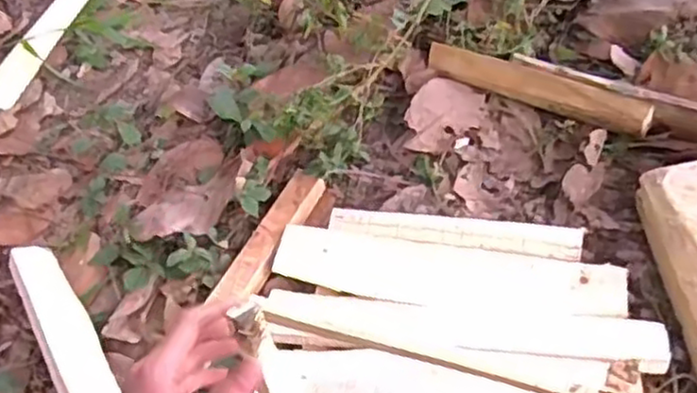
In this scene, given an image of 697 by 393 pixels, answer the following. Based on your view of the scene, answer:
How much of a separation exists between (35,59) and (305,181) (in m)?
0.433

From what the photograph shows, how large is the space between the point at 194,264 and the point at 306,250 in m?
0.116

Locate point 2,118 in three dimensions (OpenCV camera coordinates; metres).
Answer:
(-0.438, -0.098, 0.908)

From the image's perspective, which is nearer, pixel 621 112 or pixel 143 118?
pixel 621 112

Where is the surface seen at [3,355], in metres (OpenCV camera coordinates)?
(-0.362, 0.167, 0.753)

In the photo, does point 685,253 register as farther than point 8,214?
No

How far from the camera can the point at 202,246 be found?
771mm

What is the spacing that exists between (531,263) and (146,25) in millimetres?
606

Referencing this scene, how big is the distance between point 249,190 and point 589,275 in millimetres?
363

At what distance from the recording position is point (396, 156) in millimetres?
854

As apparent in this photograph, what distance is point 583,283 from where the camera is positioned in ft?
2.318

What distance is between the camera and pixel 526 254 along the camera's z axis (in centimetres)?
72.9

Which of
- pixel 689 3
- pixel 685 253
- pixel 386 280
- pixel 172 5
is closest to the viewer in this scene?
pixel 685 253

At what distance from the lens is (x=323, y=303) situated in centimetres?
74.4

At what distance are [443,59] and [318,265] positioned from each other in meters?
0.314

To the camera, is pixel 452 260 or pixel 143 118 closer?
pixel 452 260

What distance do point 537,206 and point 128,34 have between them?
0.584 m

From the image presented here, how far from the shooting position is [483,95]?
86.5 centimetres

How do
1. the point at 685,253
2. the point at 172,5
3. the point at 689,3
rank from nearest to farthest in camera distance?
1. the point at 685,253
2. the point at 689,3
3. the point at 172,5

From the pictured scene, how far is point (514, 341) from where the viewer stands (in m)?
0.696

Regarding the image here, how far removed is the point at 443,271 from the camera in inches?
29.07

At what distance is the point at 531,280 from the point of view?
28.09 inches

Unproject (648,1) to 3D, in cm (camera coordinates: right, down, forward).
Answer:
(35.6, -23.2, 85.3)
